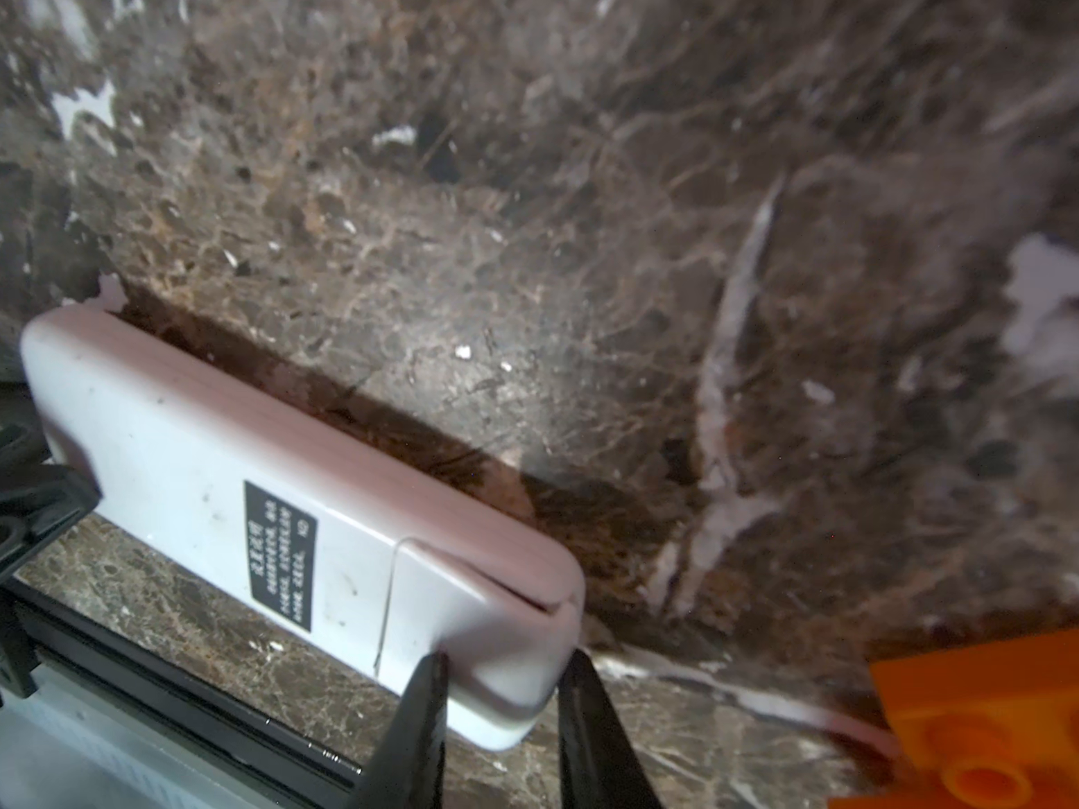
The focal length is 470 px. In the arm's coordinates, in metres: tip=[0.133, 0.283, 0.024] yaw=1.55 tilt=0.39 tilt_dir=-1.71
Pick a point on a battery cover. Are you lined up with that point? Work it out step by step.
Battery cover: at (470, 626)
Spot straight below the gripper: (491, 677)
Offset right in the picture: about -0.002 m
Offset up in the picture: about 0.018 m
Picture right, in the arm's axes = (cos(yaw), sin(yaw)) = (cos(1.55), sin(1.55)) = (0.021, 1.000)
Picture up, in the arm's axes = (-sin(yaw), cos(yaw)) = (-1.000, 0.021)
Move = offset right * picture right + offset up * picture up = -0.002 * (0.021, 1.000) + 0.018 * (-1.000, 0.021) = (-0.018, -0.002) m
New position = tip + move = (0.133, 0.283) + (-0.018, -0.002) = (0.115, 0.281) m
Length of the move = sqrt((-0.018)^2 + (-0.002)^2) = 0.018 m
Lined up (within 0.02 m)? 0.018 < 0.02, so yes
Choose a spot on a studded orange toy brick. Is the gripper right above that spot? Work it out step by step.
Studded orange toy brick: at (1018, 719)
Spot straight below the gripper: (491, 677)
Offset right in the picture: about 0.078 m
Offset up in the picture: about 0.021 m (measured parallel to the ground, though from here the point appears below the landing spot)
Picture right, in the arm's axes = (cos(yaw), sin(yaw)) = (cos(1.55), sin(1.55)) = (0.021, 1.000)
Picture up, in the arm's axes = (-sin(yaw), cos(yaw)) = (-1.000, 0.021)
Move = offset right * picture right + offset up * picture up = 0.078 * (0.021, 1.000) + 0.021 * (-1.000, 0.021) = (-0.019, 0.078) m
New position = tip + move = (0.133, 0.283) + (-0.019, 0.078) = (0.114, 0.361) m
Length of the move = sqrt((-0.019)^2 + 0.078^2) = 0.080 m
Lined up (within 0.02 m)? 0.080 >= 0.02, so no
